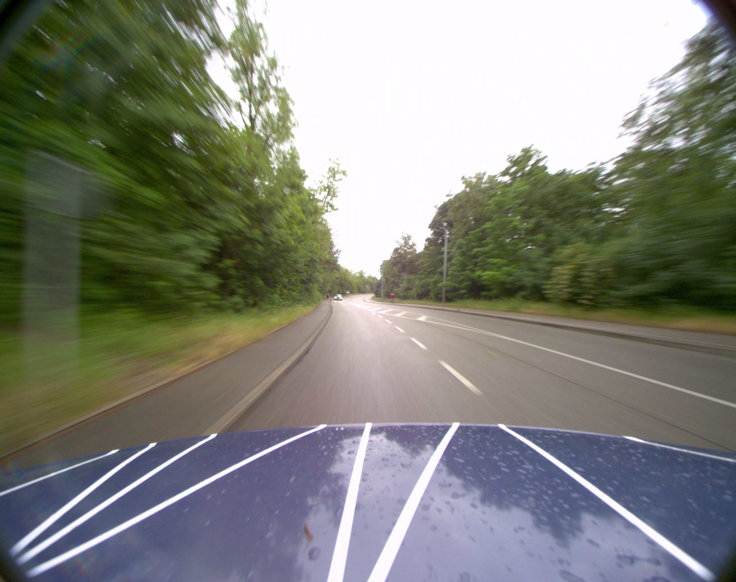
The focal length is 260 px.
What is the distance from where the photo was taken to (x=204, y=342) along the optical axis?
6153 mm

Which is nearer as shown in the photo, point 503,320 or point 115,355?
point 115,355

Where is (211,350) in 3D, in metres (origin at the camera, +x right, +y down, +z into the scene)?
(-3.58, 1.28, 5.87)

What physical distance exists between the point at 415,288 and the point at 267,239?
116 ft

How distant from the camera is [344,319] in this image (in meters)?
15.5

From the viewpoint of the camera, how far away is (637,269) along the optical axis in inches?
427

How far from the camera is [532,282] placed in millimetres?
17362

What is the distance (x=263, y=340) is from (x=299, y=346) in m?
1.03

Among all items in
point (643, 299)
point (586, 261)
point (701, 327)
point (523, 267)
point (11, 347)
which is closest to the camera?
point (11, 347)

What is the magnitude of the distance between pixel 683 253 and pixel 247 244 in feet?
54.5

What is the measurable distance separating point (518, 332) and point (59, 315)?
1301cm

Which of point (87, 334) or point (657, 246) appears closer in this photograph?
point (87, 334)

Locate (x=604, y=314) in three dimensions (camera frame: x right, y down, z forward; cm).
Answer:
(1039, 92, 1141)

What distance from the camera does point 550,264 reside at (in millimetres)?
20006

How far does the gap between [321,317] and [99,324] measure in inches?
411

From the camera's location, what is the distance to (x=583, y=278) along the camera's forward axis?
14.0 metres

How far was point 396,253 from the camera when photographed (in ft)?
209

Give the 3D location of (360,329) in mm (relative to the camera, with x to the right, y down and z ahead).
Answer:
(-409, 1582, 11407)

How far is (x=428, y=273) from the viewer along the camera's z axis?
41968 mm

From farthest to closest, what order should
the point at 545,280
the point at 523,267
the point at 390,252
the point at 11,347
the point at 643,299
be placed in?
the point at 390,252
the point at 523,267
the point at 545,280
the point at 643,299
the point at 11,347

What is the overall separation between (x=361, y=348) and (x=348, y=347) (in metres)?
0.40

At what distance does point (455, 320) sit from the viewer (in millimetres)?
14059
